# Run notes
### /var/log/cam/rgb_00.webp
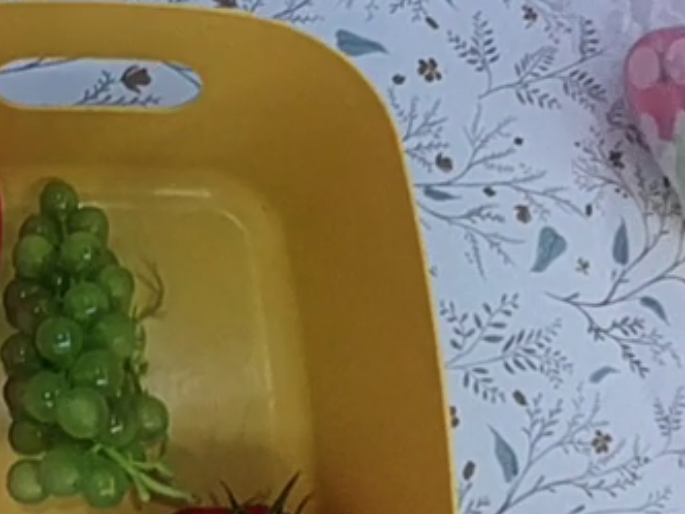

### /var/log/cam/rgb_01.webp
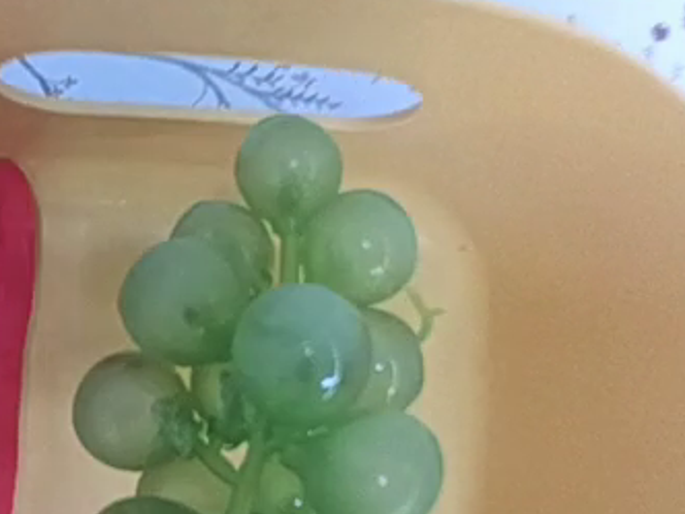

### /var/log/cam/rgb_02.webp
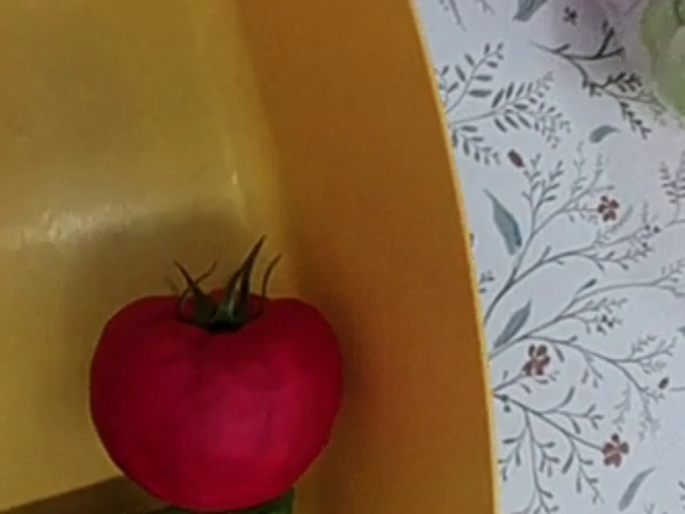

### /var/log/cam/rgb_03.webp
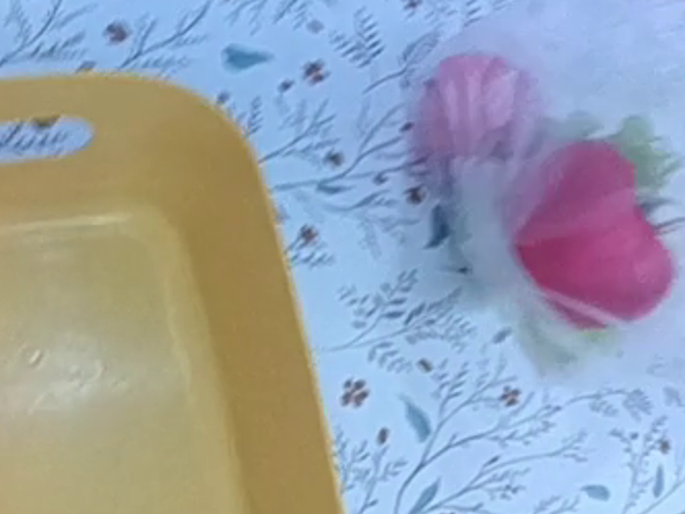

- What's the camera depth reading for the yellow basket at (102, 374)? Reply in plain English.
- From the viewpoint of this photo, the yellow basket at (102, 374) is 33.5 centimeters away.
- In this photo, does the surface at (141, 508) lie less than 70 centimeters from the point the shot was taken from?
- Yep.
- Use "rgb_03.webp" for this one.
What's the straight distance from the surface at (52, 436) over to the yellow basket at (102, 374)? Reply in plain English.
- From the surface at (52, 436) to the yellow basket at (102, 374) it is 4.1 centimeters.
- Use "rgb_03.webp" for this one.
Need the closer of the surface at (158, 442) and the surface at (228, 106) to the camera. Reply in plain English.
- Looking at the surface at (158, 442) and the surface at (228, 106), the camera sits closer to the surface at (158, 442).
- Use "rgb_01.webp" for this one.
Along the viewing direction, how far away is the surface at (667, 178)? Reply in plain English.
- The camera is separated from the surface at (667, 178) by 12.1 centimeters.
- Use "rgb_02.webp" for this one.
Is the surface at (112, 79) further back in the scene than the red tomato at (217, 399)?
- Yep.
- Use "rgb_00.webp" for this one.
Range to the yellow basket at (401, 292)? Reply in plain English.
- The camera sees the yellow basket at (401, 292) at a depth of 23.8 centimeters.
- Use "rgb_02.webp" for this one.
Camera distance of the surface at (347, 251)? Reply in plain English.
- The camera's distance to the surface at (347, 251) comes out to 22.2 centimeters.
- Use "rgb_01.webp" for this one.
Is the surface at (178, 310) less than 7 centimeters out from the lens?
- Nope.
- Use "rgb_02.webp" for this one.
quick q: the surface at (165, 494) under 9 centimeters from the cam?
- Nope.
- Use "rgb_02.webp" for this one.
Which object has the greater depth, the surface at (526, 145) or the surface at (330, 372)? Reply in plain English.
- Of the surface at (526, 145) and the surface at (330, 372), the one with the larger depth is the surface at (526, 145).
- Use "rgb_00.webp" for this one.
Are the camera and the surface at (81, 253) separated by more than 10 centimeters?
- Yep.
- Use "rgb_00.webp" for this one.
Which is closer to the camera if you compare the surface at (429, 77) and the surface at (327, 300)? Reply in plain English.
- Of the two, the surface at (429, 77) and the surface at (327, 300), the one nearest the camera is the surface at (327, 300).
